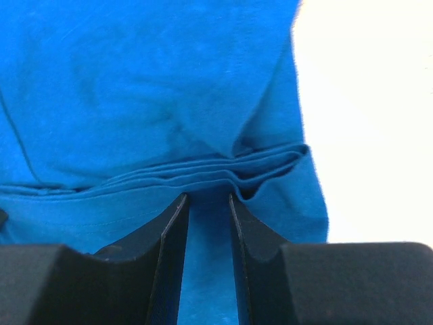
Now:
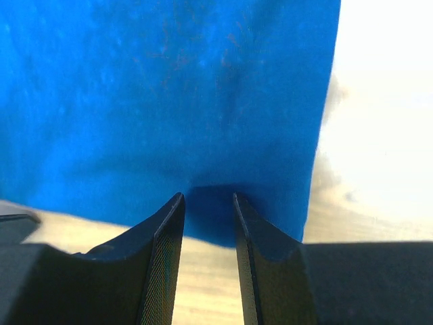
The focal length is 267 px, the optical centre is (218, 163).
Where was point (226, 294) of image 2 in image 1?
out of view
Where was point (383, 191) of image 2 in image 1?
out of view
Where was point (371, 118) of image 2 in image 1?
out of view
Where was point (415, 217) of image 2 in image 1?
out of view
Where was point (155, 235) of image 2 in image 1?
on the gripper
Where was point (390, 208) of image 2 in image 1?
out of view
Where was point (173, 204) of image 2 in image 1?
on the gripper
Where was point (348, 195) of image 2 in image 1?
out of view
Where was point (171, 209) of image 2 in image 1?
on the gripper
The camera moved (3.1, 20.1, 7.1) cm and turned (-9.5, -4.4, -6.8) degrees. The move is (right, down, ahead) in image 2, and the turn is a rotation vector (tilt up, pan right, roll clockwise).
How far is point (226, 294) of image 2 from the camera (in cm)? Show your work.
Same point in image 1: out of view, so can't triangulate
Estimated depth ≈ 17.9 cm
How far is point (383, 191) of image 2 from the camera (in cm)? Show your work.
Same point in image 1: out of view, so can't triangulate
Estimated depth ≈ 13.1 cm
